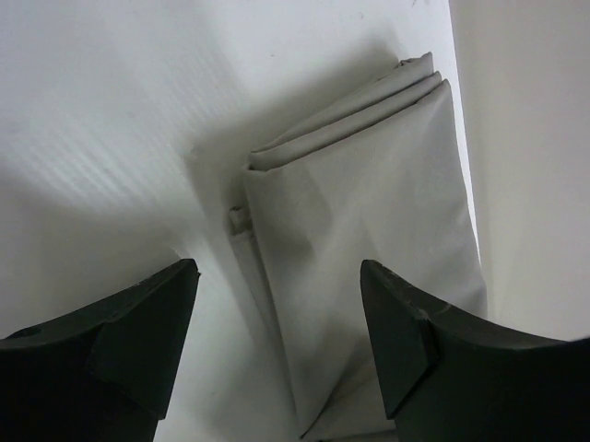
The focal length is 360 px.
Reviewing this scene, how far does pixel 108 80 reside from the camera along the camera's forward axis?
118 mm

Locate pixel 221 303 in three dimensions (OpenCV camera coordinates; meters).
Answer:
(-0.036, 0.036, 0.169)

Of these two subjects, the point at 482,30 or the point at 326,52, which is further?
the point at 482,30

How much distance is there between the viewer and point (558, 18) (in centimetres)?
31.2

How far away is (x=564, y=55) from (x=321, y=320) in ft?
1.111

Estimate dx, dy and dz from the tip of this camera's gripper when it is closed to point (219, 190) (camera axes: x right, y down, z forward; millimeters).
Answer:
(-28, -32, 9)

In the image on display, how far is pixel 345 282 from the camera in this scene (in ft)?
0.699

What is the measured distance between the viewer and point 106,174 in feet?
0.399

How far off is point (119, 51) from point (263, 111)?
0.222 ft

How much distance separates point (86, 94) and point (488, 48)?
38.3cm

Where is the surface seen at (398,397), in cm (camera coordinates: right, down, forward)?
(2.9, 4.9, 10.2)

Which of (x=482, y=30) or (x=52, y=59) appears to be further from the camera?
(x=482, y=30)

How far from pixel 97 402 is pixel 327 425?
0.193 m

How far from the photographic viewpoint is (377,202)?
214 mm

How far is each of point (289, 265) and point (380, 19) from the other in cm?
17.9

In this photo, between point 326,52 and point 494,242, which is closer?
point 326,52

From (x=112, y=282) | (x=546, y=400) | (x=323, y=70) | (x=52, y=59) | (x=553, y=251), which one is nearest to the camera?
(x=546, y=400)

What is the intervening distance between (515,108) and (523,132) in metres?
0.034

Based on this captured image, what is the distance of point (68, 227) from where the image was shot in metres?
0.115

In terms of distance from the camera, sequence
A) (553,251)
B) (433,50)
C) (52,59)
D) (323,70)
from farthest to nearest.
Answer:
(553,251), (433,50), (323,70), (52,59)

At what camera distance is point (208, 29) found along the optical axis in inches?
5.67

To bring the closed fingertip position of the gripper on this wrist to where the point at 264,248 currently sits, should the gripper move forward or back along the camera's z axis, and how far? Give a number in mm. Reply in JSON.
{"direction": "forward", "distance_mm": 22}

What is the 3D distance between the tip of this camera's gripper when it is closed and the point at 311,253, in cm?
3.4

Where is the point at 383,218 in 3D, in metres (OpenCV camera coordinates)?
(0.054, -0.005, 0.226)

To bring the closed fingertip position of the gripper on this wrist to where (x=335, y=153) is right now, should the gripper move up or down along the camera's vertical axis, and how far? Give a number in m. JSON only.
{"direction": "up", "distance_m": 0.052}

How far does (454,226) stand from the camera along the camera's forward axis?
28.8 cm

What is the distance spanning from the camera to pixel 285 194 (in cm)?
16.0
